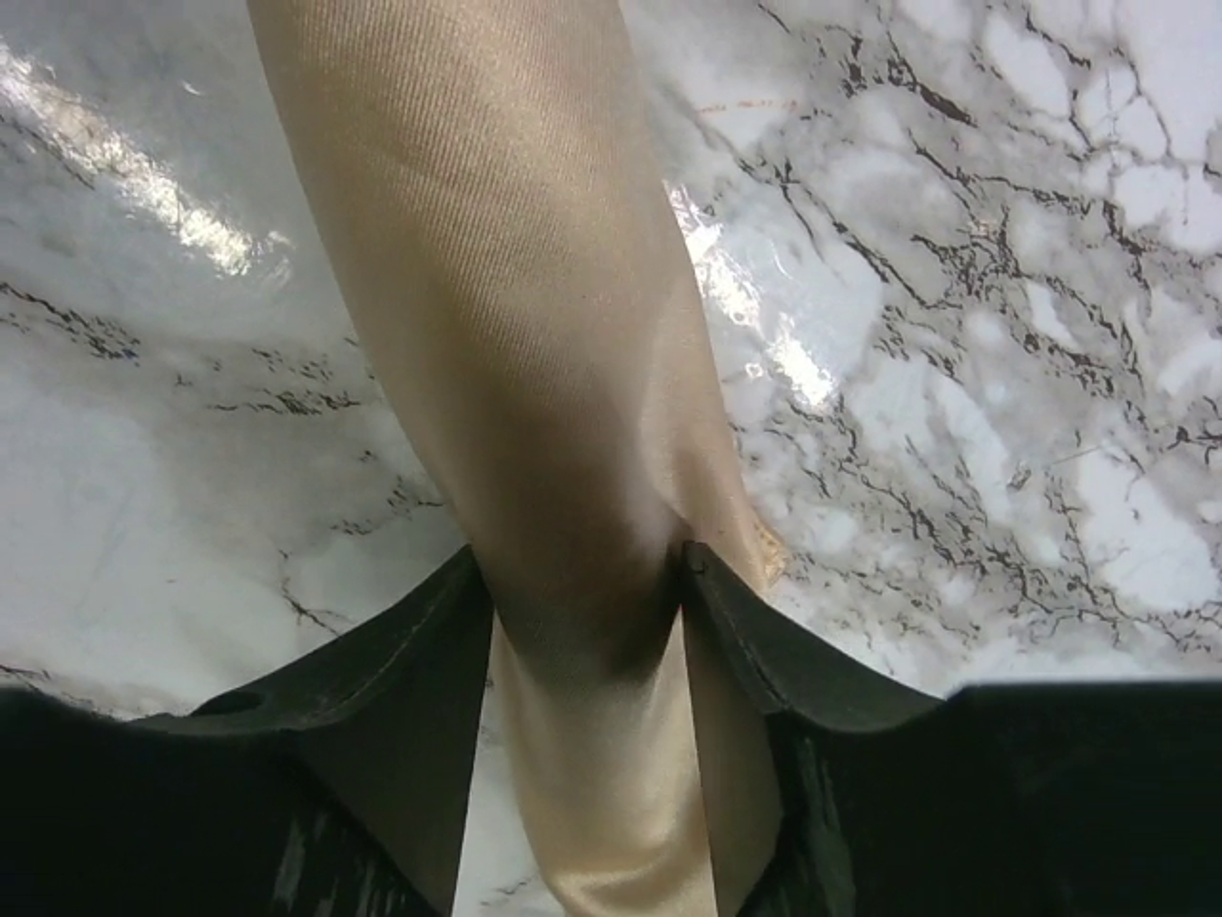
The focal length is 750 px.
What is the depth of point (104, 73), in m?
0.11
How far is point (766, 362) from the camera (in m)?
0.15
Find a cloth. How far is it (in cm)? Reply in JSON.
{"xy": [482, 180], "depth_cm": 9.8}
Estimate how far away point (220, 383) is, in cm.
12.9
